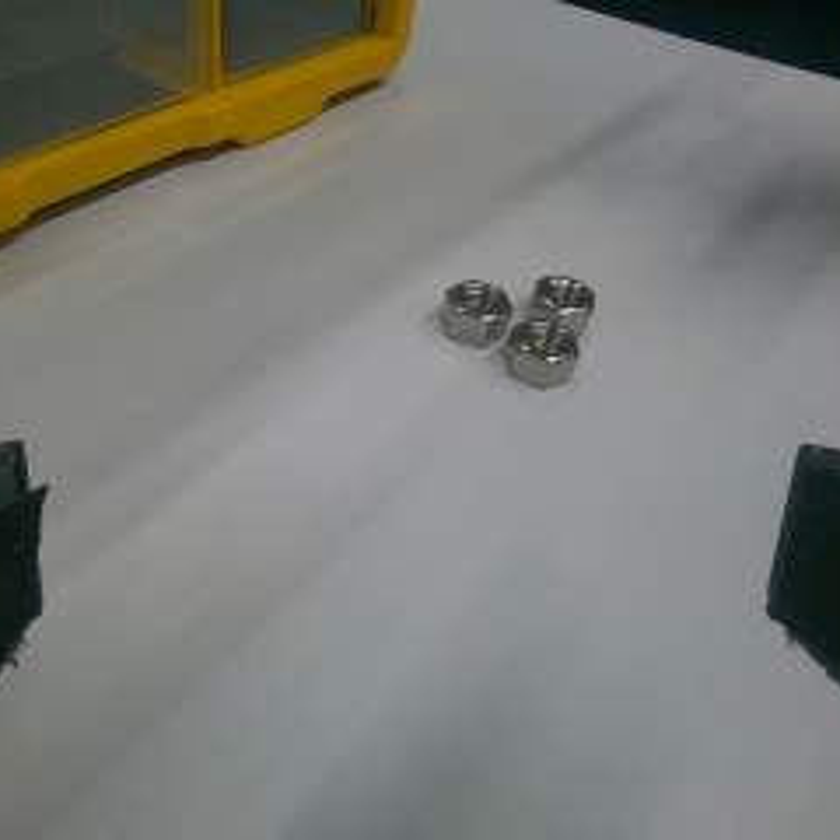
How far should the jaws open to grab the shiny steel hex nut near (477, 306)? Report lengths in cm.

approximately 2.2 cm

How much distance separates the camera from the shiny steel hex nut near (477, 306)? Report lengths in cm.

approximately 26.5 cm

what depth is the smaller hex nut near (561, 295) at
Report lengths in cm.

approximately 27.3 cm

